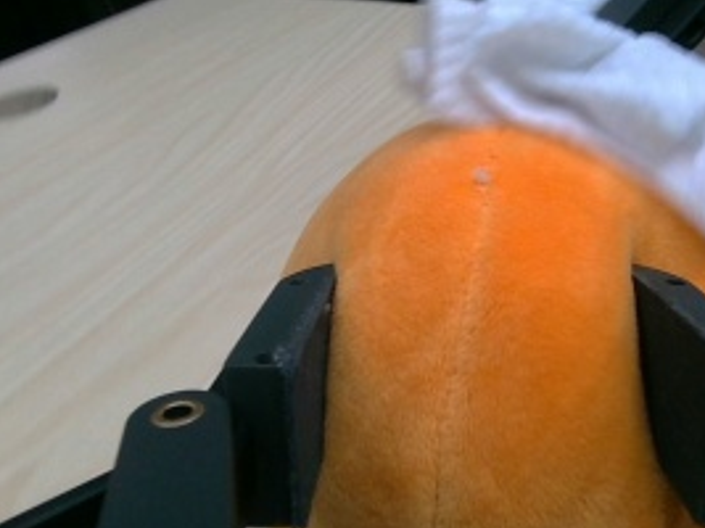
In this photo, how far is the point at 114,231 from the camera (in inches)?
11.12

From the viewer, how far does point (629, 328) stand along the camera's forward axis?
0.080m

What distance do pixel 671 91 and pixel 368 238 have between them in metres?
0.066

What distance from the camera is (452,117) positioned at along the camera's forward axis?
112 mm

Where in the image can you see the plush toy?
(481, 281)

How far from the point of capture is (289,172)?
0.301 meters

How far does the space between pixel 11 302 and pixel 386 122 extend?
200 mm

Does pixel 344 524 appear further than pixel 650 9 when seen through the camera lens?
No

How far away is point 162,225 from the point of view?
0.921 ft

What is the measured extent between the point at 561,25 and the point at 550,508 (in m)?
0.087

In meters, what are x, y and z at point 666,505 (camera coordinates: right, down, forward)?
(0.044, 0.034, 0.075)

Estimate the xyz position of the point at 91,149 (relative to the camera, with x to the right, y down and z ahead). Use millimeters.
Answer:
(-148, -66, 350)

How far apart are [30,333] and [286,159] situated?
0.142 meters

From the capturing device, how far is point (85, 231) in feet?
0.938

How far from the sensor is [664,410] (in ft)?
0.249

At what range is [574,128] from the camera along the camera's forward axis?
4.28 inches

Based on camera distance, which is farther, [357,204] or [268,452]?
[357,204]

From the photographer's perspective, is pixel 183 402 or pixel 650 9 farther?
pixel 650 9
